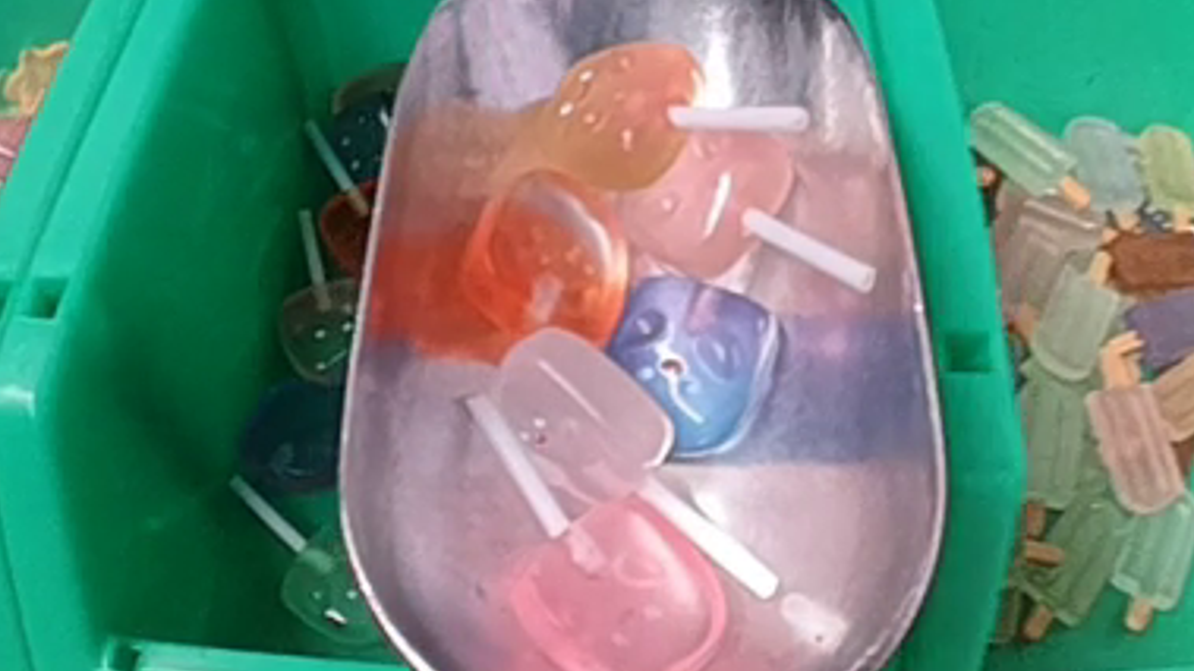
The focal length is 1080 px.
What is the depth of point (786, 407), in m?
0.11
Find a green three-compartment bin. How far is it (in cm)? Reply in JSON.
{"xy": [7, 565], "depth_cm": 12.6}
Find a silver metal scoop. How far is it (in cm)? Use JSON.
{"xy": [820, 508], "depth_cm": 10.0}
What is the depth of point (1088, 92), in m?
0.24
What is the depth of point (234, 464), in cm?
18.7
